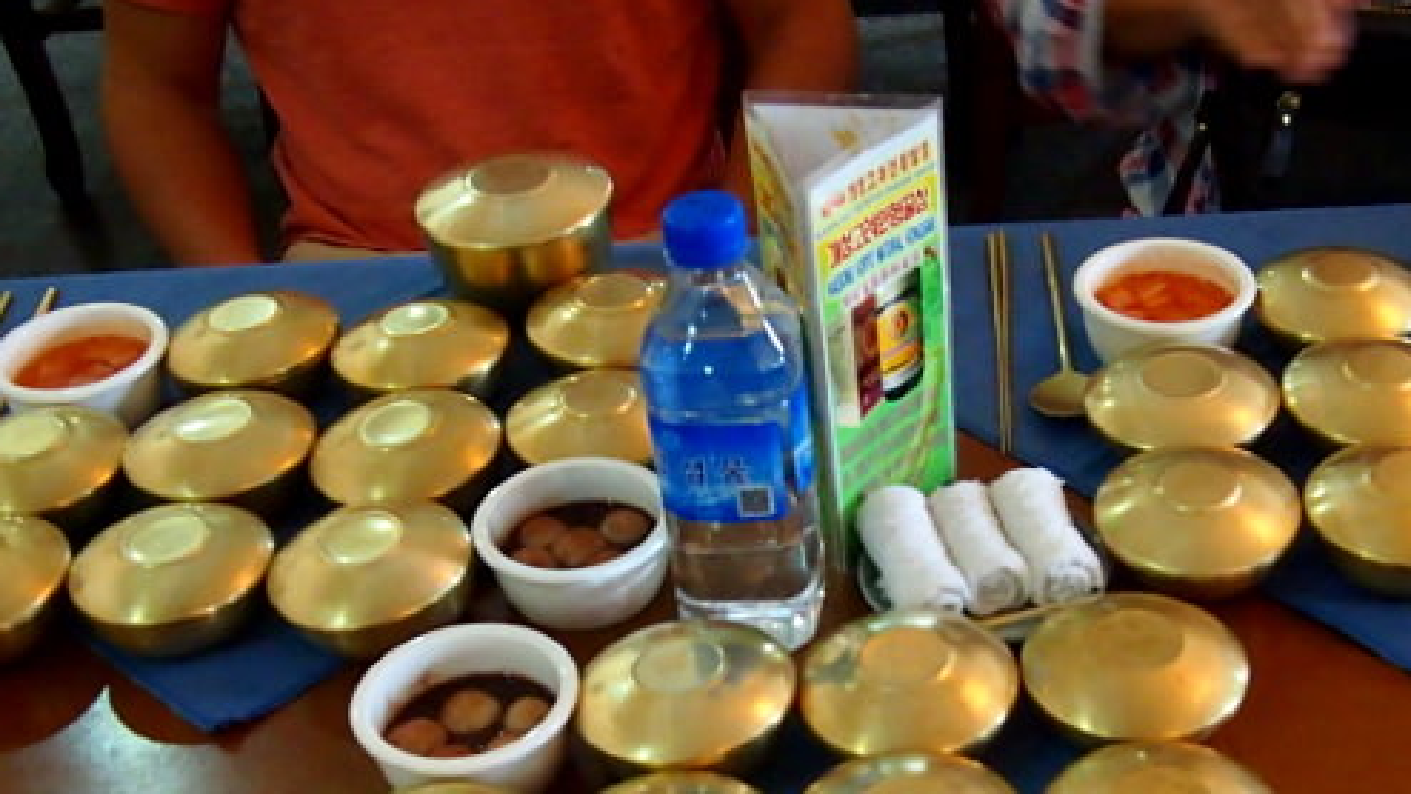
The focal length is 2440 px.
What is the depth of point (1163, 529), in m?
0.975
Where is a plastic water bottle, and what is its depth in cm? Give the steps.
Location: (732, 426)
Endpoints: (698, 192), (789, 649)
Span in the image = √((789 − 698)² + (649 − 192)²) = 466 px
Real span ≈ 17.7 cm
Distance = focal length × real span / span in the image = 2440 × 17.7 / 466 = 92.7 cm
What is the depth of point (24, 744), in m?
0.949
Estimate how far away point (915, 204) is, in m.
0.933
